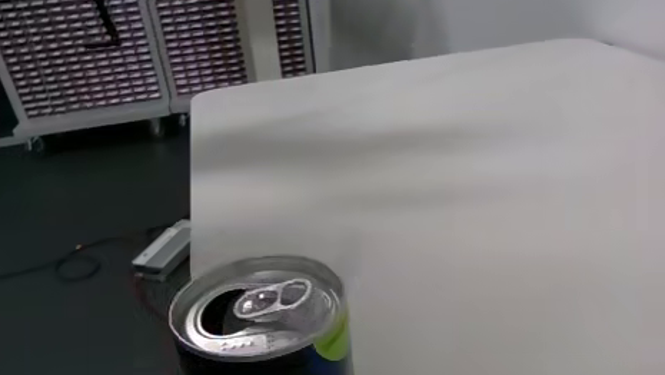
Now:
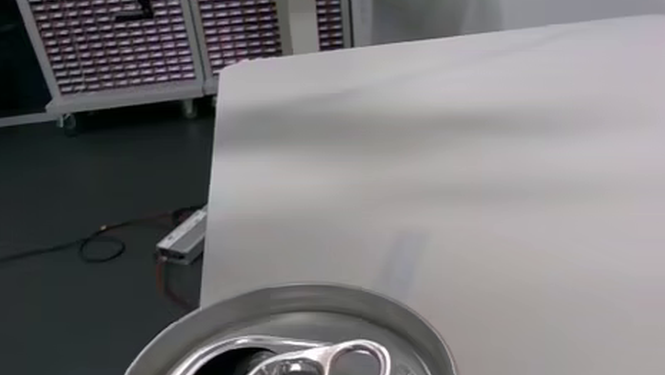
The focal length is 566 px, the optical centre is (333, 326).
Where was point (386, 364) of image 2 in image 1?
[308, 286]
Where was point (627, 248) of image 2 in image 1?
[523, 238]
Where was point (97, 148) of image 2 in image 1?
[67, 169]
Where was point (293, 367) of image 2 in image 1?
[262, 295]
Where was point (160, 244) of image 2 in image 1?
[136, 260]
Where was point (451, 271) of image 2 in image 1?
[387, 261]
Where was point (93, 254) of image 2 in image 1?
[69, 273]
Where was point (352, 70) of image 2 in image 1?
[309, 96]
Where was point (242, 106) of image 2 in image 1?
[213, 132]
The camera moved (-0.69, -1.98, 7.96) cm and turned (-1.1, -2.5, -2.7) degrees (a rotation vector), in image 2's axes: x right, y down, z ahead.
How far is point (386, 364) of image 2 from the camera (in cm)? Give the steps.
Match in image 1: (308, 286)
Lens distortion: small
Without the rotation = (308, 286) rotated by (1.1, 2.5, 2.7) degrees = (335, 275)
Parallax in y = 275 − 364 = -89 px
Pixels from centre = 275 − 326 = -51 px
Depth = (focal length × move down − pixels from centre × move ahead) / parallax = (566 × (-1.98) − (-51) × 7.96) / (-89) = (-1120.68 − (-405.96)) / (-89) = -714.72 / (-89) = 8.0 cm
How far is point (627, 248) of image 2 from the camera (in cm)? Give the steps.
Match in image 1: (523, 238)
Lens distortion: small
Without the rotation = (523, 238) rotated by (1.1, 2.5, 2.7) degrees = (556, 235)
Parallax in x = 556 − 627 = -71 px
Pixels from centre = 556 − 333 = 223 px
Depth = (focal length × move right − pixels from centre × move ahead) / parallax = (566 × (-0.69) − 223 × 7.96) / (-71) = (-390.54 − 1775.08) / (-71) = -2165.62 / (-71) = 30.5 cm
